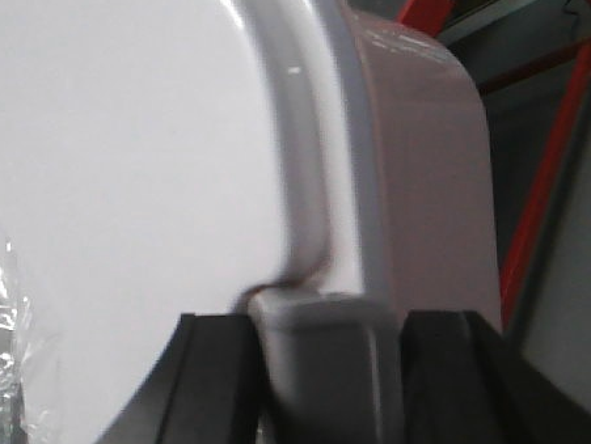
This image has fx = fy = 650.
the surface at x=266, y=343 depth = 10 cm
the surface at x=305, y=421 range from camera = 10 cm
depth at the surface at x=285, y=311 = 10 cm
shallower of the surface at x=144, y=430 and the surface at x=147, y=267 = The surface at x=144, y=430
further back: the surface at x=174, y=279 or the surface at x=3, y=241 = The surface at x=3, y=241
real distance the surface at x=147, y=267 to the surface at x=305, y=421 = 5 cm
